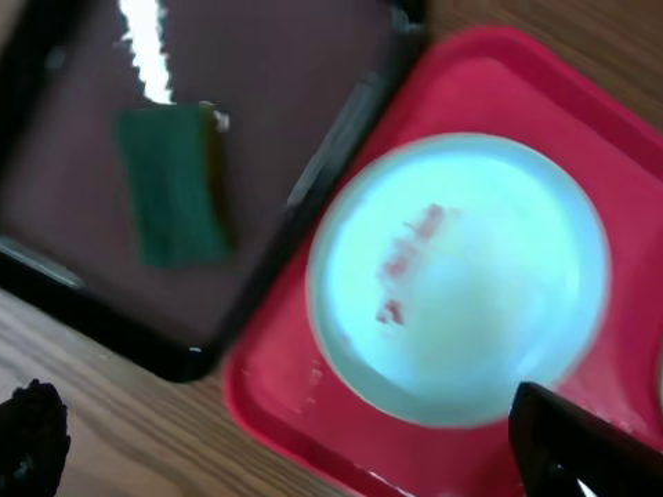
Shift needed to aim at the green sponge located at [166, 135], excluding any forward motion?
6.9 centimeters left / 1.8 centimeters up
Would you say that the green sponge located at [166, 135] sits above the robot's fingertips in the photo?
Yes
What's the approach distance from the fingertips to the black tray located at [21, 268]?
18.2 centimeters
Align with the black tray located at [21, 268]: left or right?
Left
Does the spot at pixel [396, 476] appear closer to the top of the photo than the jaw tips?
No
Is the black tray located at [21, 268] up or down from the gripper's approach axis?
Down
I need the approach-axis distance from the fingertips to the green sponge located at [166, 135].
18.5 centimeters
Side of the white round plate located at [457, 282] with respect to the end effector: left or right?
Right
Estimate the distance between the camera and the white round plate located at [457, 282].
29.7 centimeters
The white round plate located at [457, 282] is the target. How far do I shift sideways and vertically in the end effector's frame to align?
11.3 centimeters right / 7.8 centimeters down
